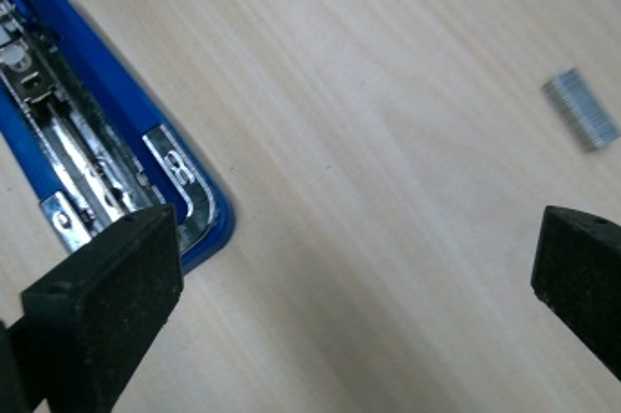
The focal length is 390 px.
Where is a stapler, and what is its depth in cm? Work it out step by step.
Location: (109, 163)
Edges: (16, 160), (132, 78)
Span in pixels = sqrt((132 - 16)^2 + (160 - 78)^2) = 142 px
Physical span ≈ 5.4 cm
Distance from the camera = focal length * physical span / span in pixels = 390 * 5.4 / 142 = 14.8 cm
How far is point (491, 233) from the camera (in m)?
0.162
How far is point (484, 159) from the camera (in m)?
0.168
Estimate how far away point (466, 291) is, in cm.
15.7
